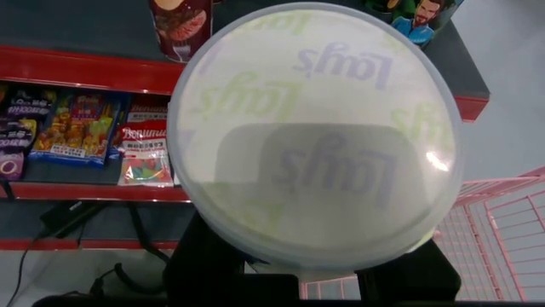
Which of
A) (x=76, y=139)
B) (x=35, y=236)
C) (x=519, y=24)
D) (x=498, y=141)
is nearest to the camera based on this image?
(x=76, y=139)

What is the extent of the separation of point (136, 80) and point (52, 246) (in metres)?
0.946

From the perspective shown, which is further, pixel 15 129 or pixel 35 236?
pixel 35 236

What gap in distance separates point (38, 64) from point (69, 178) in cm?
43.6

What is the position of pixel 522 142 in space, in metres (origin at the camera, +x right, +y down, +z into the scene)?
(1.574, -0.106, 1.736)

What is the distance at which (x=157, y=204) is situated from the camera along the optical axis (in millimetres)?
1060

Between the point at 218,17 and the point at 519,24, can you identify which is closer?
the point at 218,17

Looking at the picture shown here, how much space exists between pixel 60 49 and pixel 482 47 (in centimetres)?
266.2

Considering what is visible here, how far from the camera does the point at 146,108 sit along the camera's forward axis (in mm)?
766

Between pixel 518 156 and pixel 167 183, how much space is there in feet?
6.607

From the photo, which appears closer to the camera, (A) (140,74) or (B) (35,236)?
(A) (140,74)

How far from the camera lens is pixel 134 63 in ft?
1.069

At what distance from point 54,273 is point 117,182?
59.0cm

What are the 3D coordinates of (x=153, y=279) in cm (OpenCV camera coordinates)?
(-42.5, 43.4, 101.0)

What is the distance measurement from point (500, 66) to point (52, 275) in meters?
2.873

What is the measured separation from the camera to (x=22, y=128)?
2.235 ft

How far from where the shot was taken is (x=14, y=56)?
1.017ft

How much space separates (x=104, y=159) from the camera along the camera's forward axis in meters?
0.672

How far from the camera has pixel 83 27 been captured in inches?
13.27

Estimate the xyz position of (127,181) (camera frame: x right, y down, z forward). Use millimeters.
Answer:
(-350, 54, 676)

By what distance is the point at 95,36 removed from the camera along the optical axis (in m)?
0.333

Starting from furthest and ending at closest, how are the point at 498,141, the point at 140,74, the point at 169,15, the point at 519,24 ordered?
1. the point at 519,24
2. the point at 498,141
3. the point at 140,74
4. the point at 169,15

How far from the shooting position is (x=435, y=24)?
331 millimetres
